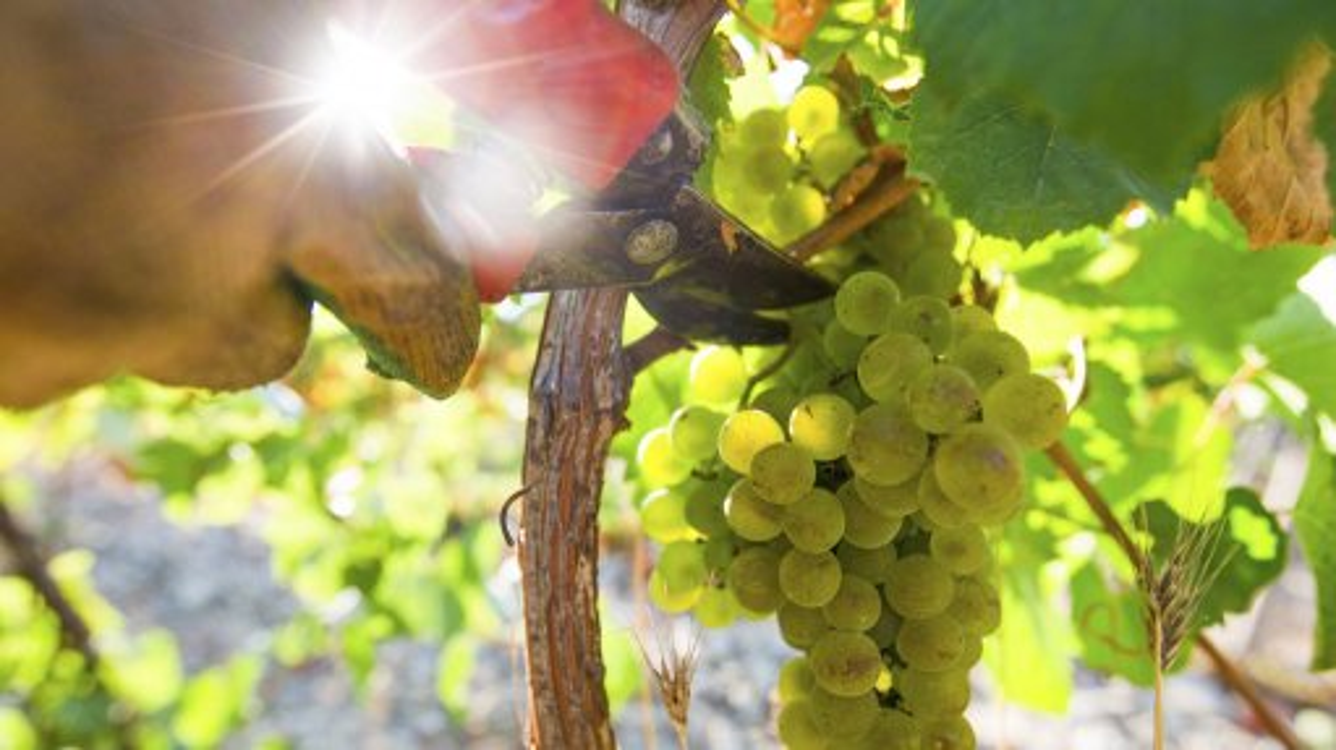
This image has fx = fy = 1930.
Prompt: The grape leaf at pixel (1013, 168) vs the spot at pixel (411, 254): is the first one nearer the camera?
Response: nope

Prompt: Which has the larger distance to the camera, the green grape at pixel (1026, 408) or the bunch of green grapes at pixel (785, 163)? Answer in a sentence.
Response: Of the green grape at pixel (1026, 408) and the bunch of green grapes at pixel (785, 163), the more remote from the camera is the bunch of green grapes.

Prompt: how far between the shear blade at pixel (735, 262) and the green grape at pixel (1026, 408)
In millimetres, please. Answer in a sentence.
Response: The distance separating the shear blade at pixel (735, 262) and the green grape at pixel (1026, 408) is roughly 60 millimetres.

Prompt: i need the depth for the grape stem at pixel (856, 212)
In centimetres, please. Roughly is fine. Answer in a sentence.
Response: The grape stem at pixel (856, 212) lies at roughly 42 centimetres from the camera.

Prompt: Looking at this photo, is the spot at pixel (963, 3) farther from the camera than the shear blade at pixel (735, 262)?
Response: nope

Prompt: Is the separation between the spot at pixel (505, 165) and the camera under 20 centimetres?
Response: nope

